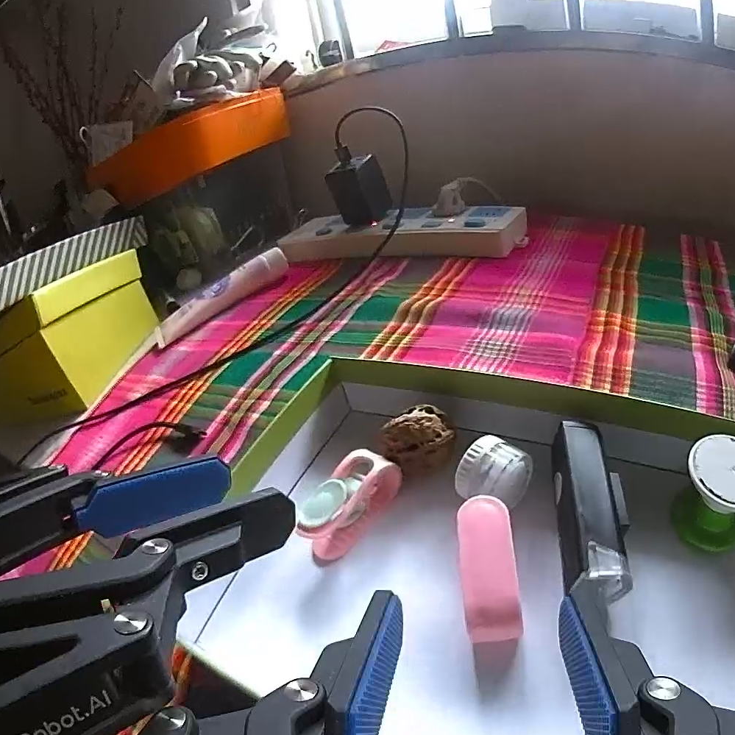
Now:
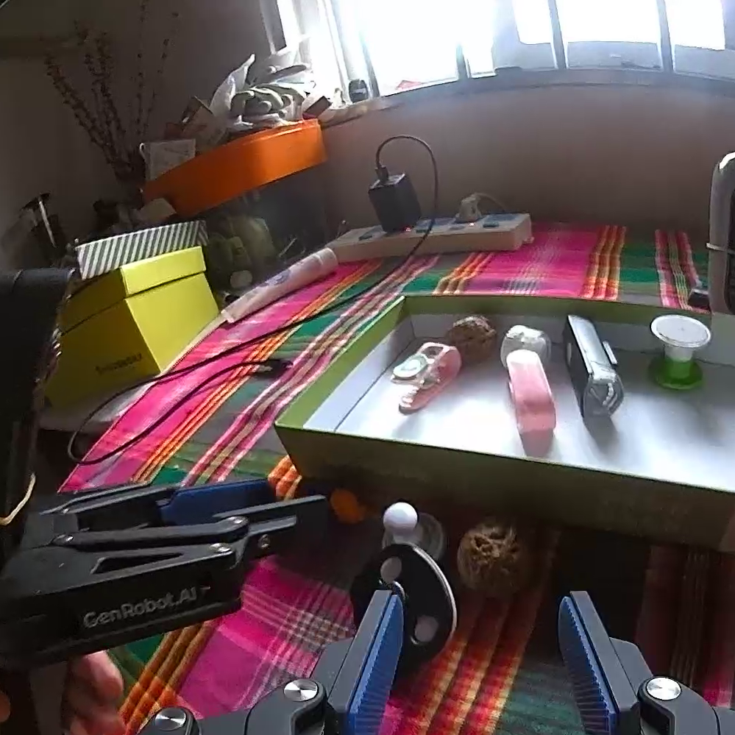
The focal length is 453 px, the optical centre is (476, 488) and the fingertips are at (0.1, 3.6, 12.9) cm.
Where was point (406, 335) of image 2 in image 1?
[338, 410]
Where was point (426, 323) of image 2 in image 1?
[364, 394]
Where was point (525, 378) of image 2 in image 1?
[481, 564]
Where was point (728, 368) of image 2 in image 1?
out of view
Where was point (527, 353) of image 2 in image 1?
[489, 503]
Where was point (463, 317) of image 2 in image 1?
[407, 406]
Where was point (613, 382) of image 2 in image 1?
[619, 575]
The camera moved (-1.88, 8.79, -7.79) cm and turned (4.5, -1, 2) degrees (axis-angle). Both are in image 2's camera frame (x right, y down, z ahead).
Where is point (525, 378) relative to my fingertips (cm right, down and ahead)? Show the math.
In image 1: (481, 564)
Lens distortion: small
Corrected for the turn = (481, 564) rotated by (-4.5, 1, -2) degrees = (492, 601)
Parallax in y = 601 - 378 = 223 px
Pixels from centre = 601 - 488 = 113 px
Depth = (focal length · move down - pixels from centre · move ahead) / parallax = (453 · 8.79 - 113 · (-7.79)) / 223 = (3981.87 - (-880.27)) / 223 = 4862.14 / 223 = 21.8 cm
Right of the camera = (x - centre x) · depth / focal length = (525 - 476) · 21.8 / 453 = 2.4 cm
Down from the camera = (y - centre y) · depth / focal length = (378 - 488) · 21.8 / 453 = -5.3 cm
Offset = (right, down, depth) - fingertips = (2.4, -5.3, 21.8) - (0.1, 3.6, 12.9) = (2.3, -8.9, 8.9) cm
Would the fingertips close on that exact spot? no
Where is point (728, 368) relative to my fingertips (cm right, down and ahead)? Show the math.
In image 1: out of view, so can't triangulate
Depth by eye ≈ 24.1 cm
Right of the camera ≈ 15.5 cm
Down from the camera ≈ -7.3 cm
Offset = (right, down, depth) - fingertips = (15.5, -7.3, 24.1) - (0.1, 3.6, 12.9) = (15.4, -10.9, 11.2) cm
Would the fingertips close on that exact spot? no
